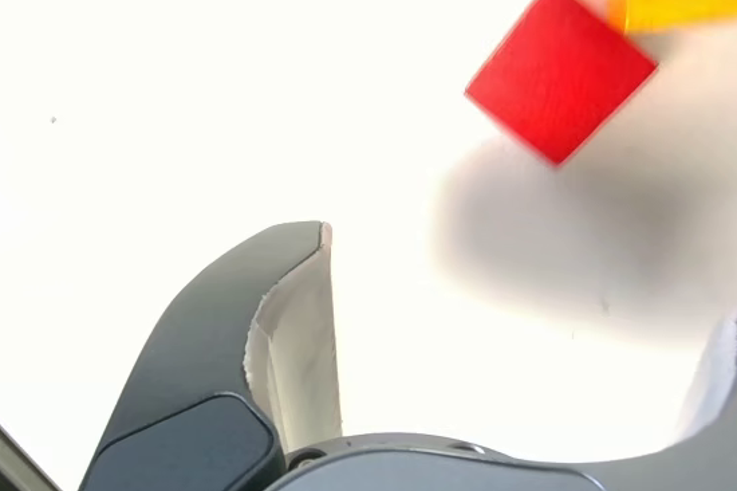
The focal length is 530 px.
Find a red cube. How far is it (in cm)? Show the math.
Location: (564, 70)
Endpoints: (508, 35), (606, 117)
Apparent span = sqrt((606 - 508)**2 + (117 - 35)**2) = 128 px
True span ~ 3.7 cm
Depth = focal length * true span / apparent span = 530 * 3.7 / 128 = 15.3 cm
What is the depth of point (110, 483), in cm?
6.5
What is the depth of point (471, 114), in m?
0.204
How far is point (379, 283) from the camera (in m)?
0.254
